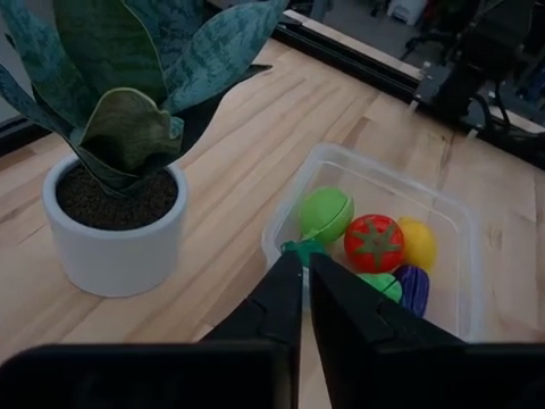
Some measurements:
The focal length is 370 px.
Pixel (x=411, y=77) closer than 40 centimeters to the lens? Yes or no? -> no
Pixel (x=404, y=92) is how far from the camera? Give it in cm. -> 67.0 centimeters
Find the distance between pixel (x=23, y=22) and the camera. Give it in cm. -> 17.8 centimeters
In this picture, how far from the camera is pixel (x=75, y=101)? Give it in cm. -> 20.5 centimeters
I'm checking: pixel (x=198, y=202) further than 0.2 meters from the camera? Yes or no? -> yes
